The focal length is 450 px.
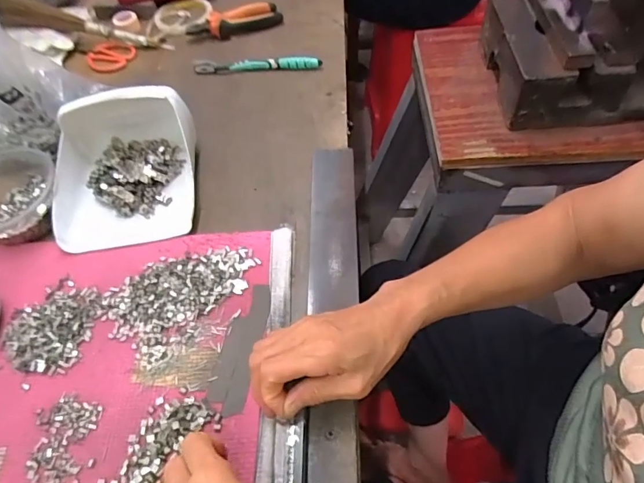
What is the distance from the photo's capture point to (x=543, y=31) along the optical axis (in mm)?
571

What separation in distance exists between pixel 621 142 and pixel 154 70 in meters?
0.652

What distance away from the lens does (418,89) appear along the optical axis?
0.756 m

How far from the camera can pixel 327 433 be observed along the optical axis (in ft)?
1.200

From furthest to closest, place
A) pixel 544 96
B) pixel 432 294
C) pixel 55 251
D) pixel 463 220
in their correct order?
1. pixel 463 220
2. pixel 544 96
3. pixel 55 251
4. pixel 432 294

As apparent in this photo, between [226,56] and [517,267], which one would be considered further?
[226,56]

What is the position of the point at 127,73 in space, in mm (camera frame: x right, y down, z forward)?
(-293, -254, 671)

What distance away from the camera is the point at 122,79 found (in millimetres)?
664

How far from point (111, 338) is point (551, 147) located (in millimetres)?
548

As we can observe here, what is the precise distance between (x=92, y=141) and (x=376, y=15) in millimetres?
846

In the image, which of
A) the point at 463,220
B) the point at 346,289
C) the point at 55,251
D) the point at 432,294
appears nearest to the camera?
the point at 432,294

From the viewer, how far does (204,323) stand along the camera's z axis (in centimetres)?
41.4

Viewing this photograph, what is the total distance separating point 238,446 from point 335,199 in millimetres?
264

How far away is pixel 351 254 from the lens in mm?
456

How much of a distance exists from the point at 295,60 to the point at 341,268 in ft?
1.146

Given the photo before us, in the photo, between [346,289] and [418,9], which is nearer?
[346,289]

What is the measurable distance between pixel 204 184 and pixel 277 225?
0.109m

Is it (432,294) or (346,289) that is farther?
(346,289)

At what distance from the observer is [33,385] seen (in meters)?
0.395

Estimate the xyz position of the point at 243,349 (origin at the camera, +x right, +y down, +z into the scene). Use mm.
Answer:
(-70, 97, 399)

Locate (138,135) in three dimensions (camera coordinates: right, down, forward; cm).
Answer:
(-23.1, -13.4, 56.1)

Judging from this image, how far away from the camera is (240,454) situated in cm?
35.2

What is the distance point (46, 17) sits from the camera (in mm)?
697
